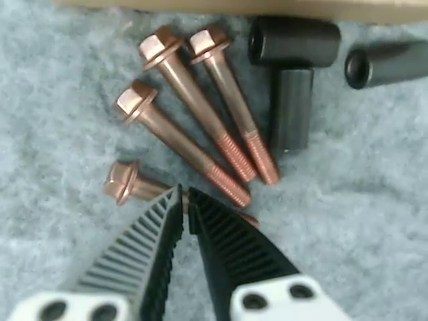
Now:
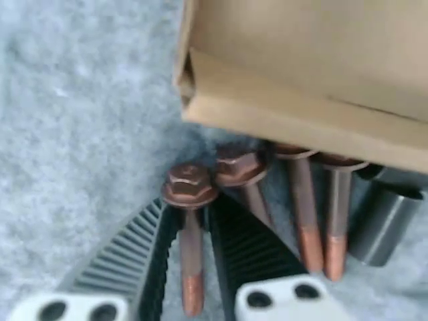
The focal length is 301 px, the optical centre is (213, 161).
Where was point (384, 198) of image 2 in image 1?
[282, 78]
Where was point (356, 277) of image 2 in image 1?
[295, 178]
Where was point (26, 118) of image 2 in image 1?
out of view
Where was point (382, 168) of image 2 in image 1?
[263, 42]
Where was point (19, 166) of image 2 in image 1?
out of view
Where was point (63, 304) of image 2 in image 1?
on the gripper
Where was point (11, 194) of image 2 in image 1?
out of view
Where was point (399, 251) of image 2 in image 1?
[327, 141]
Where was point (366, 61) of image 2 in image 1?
out of view
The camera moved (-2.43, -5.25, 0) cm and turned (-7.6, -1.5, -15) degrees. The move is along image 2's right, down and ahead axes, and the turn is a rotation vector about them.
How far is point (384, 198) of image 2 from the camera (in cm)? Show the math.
Match in image 1: (282, 78)
Lens distortion: small
Without the rotation = (282, 78) rotated by (7.6, 1.5, 15) degrees = (319, 56)
Parallax in y = 56 - 198 = -142 px
Pixels from centre = 56 - 161 = -105 px
Depth = (focal length * move down - pixels from centre * move ahead) / parallax = (301 * (-5.25) - (-105) * 0) / (-142) = (-1580.25 - 0) / (-142) = -1580.25 / (-142) = 11.1 cm
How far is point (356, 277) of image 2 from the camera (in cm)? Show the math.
Match in image 1: (295, 178)
Lens distortion: small
Without the rotation = (295, 178) rotated by (7.6, 1.5, 15) degrees = (301, 160)
Parallax in y = 160 - 277 = -117 px
Pixels from centre = 160 - 161 = -1 px
Depth = (focal length * move down - pixels from centre * move ahead) / parallax = (301 * (-5.25) - (-1) * 0) / (-117) = (-1580.25 - 0) / (-117) = -1580.25 / (-117) = 13.5 cm
